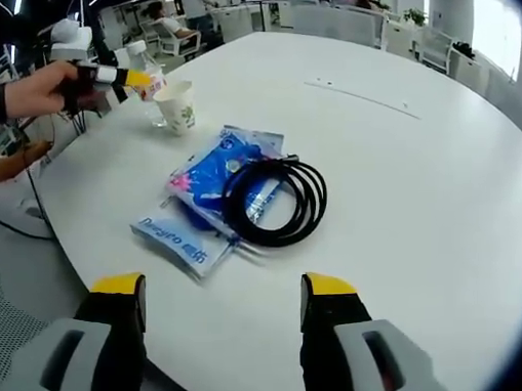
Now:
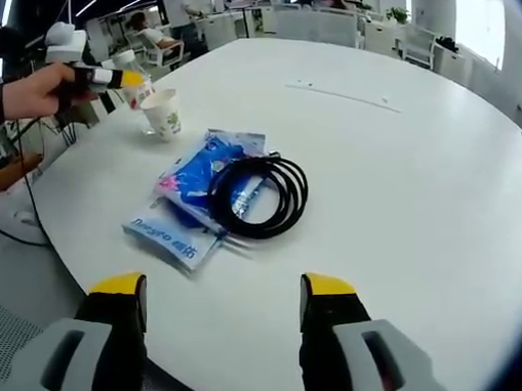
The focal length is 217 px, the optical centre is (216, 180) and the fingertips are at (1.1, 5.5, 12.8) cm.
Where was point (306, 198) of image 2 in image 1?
[324, 206]
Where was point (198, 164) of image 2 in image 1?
[212, 162]
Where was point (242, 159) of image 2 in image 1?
[259, 160]
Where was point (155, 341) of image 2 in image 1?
[159, 345]
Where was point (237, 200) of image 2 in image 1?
[252, 203]
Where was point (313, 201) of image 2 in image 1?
[331, 209]
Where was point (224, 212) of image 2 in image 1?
[237, 216]
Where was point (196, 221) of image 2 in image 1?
[208, 224]
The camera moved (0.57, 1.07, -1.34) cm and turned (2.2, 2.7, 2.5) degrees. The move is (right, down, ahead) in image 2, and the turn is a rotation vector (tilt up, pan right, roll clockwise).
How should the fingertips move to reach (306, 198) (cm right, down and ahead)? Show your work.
In image 1: (324, 206)
Lens distortion: too large to triangulate
Estimated depth ≈ 22.3 cm
Right of the camera ≈ 9.9 cm
Down from the camera ≈ 2.0 cm
From the fingertips = (right, down, depth) − fingertips = (9.9, 2.0, 22.3) − (1.1, 5.5, 12.8) = (8.8, -3.5, 9.5) cm
Is that point where the fingertips would close? no
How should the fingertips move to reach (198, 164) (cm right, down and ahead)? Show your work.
In image 1: (212, 162)
Lens distortion: small
Corrected for the turn = (212, 162) rotated by (-2.2, -2.7, -2.5) degrees = (201, 171)
Disparity in y = 171 − 164 = 7 px, too small to triangulate
Estimated depth ≈ 30.3 cm
Right of the camera = (x − centre x) × depth / focal length = (198 − 216) × 30.3 / 217 = -2.5 cm
Down from the camera = (y − centre y) × depth / focal length = (164 − 180) × 30.3 / 217 = -2.2 cm
From the fingertips = (right, down, depth) − fingertips = (-2.5, -2.2, 30.3) − (1.1, 5.5, 12.8) = (-3.6, -7.7, 17.5) cm
Is that point where the fingertips would close? no
